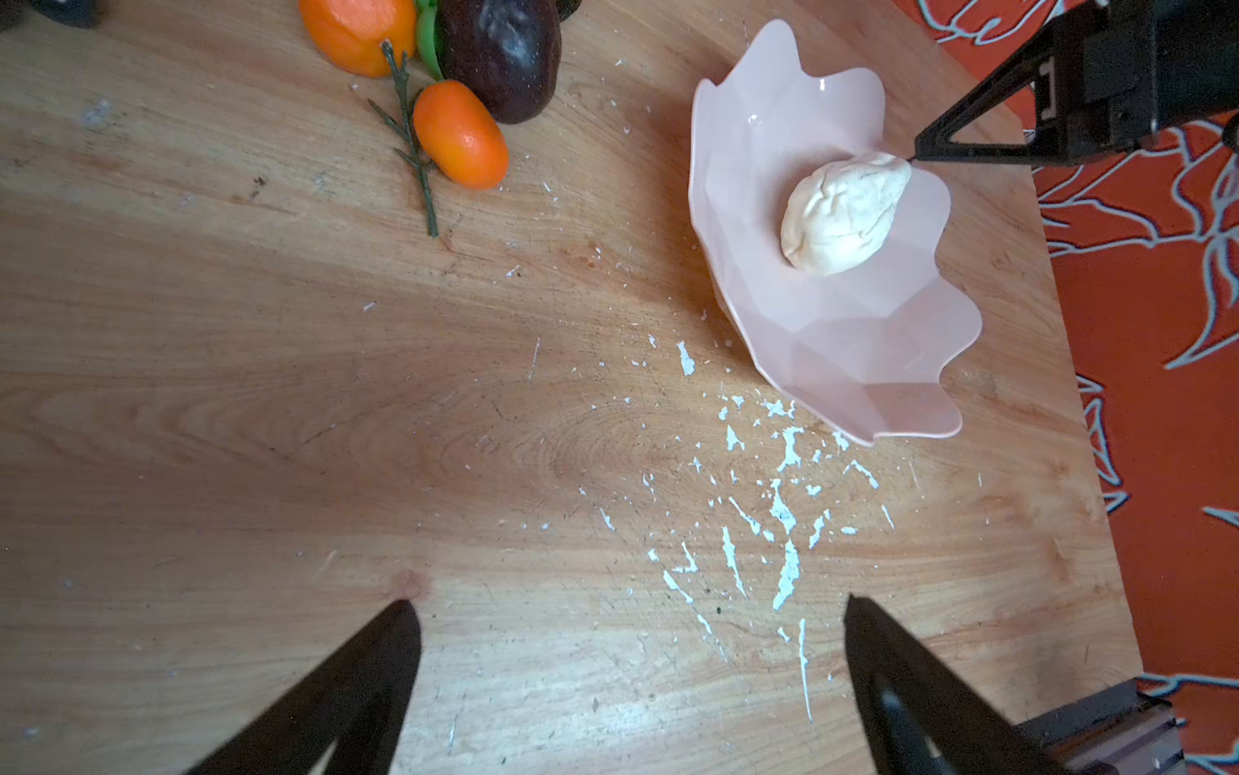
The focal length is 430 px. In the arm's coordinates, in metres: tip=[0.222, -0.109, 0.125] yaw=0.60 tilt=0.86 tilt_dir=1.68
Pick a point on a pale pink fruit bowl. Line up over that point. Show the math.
Pale pink fruit bowl: at (872, 375)
Going straight down, the gripper lands at: (499, 560)
Offset right in the picture ≈ 0.242 m
Offset up in the picture ≈ 0.102 m
Picture right, in the arm's axes = (cos(yaw), sin(yaw)) = (cos(0.60), sin(0.60)) = (0.825, 0.565)
Picture up, in the arm's axes = (-sin(yaw), cos(yaw)) = (-0.565, 0.825)
Move = offset right × picture right + offset up × picture up = 0.242 × (0.825, 0.565) + 0.102 × (-0.565, 0.825) = (0.142, 0.221) m
Goal = tip + move = (0.222, -0.109) + (0.142, 0.221) = (0.364, 0.112) m
Distance to move = √(0.142² + 0.221²) = 0.263 m
Lined up already (within 0.02 m)? 0.263 ≥ 0.02, so no
